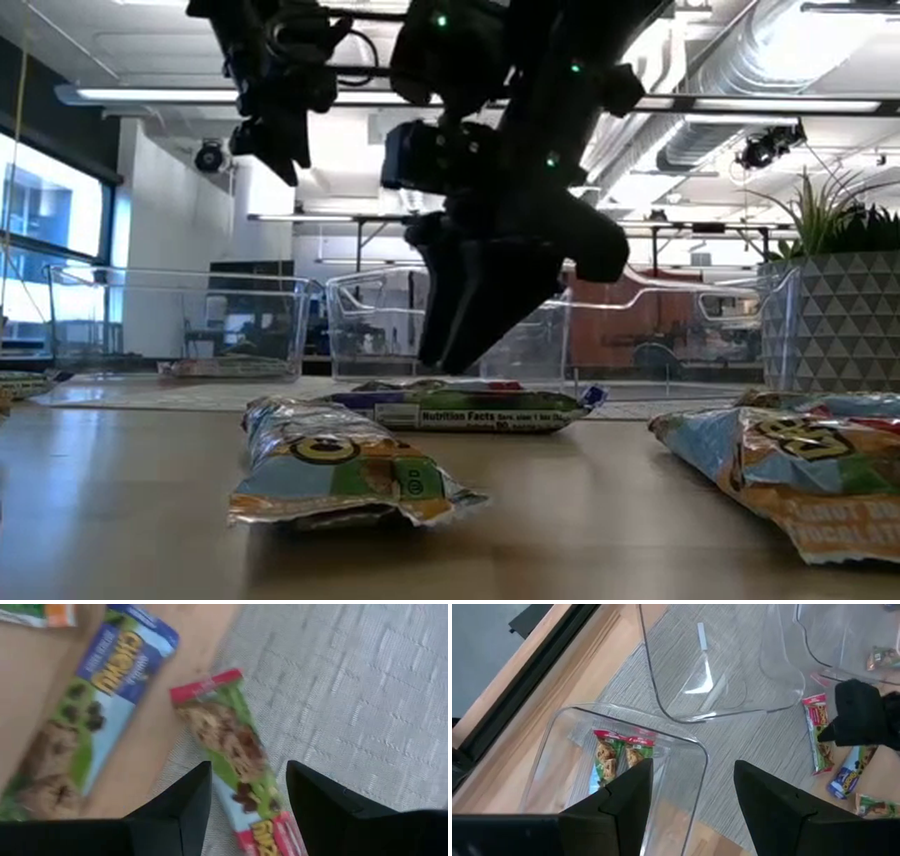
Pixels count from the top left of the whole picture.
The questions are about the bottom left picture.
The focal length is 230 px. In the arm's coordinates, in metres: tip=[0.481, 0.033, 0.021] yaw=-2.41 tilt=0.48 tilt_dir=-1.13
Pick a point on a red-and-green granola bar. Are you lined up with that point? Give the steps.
Red-and-green granola bar: pixel (234, 758)
Where the gripper would land: (245, 768)
Offset right in the image: about -0.005 m
Offset up in the image: about 0.005 m
Image right, in the arm's axes = (cos(yaw), sin(yaw)) = (cos(-2.41), sin(-2.41)) = (-0.744, -0.668)
Image up, in the arm's axes = (-sin(yaw), cos(yaw)) = (0.668, -0.744)
Move = offset right * image right + offset up * image up = -0.005 * (-0.744, -0.668) + 0.005 * (0.668, -0.744) = (0.007, 0.000) m
Target = tip + move = (0.481, 0.033) + (0.007, 0.000) = (0.488, 0.033) m
Length of the move = sqrt(0.007^2 + 0.000^2) = 0.007 m
Lined up (within 0.02 m)? 0.007 < 0.02, so yes
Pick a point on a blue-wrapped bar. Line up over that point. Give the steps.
Blue-wrapped bar: pixel (84, 723)
Where the gripper would land: (245, 768)
Offset right in the image: about -0.077 m
Offset up in the image: about 0.022 m
Image right, in the arm's axes = (cos(yaw), sin(yaw)) = (cos(-2.41), sin(-2.41)) = (-0.744, -0.668)
Image up, in the arm's axes = (-sin(yaw), cos(yaw)) = (0.668, -0.744)
Move = offset right * image right + offset up * image up = -0.077 * (-0.744, -0.668) + 0.022 * (0.668, -0.744) = (0.072, 0.035) m
Target = tip + move = (0.481, 0.033) + (0.072, 0.035) = (0.553, 0.068) m
Length of the move = sqrt(0.072^2 + 0.035^2) = 0.080 m
Lined up already (within 0.02 m)? 0.080 >= 0.02, so no
